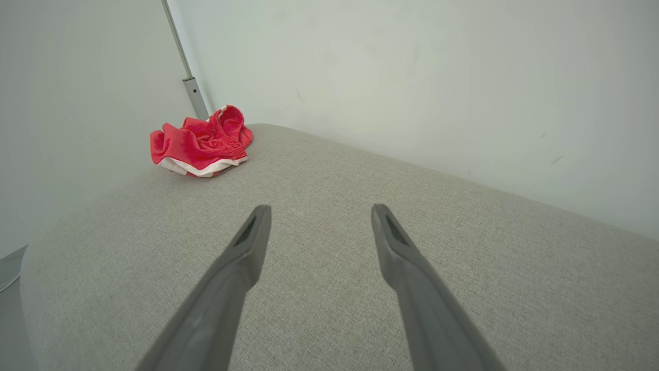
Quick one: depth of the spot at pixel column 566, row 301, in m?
0.196
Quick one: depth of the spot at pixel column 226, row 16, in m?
0.685
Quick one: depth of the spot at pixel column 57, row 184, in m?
0.713
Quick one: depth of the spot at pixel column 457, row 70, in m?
0.412
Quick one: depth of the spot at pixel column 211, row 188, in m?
0.360
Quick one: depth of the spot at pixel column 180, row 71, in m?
0.863
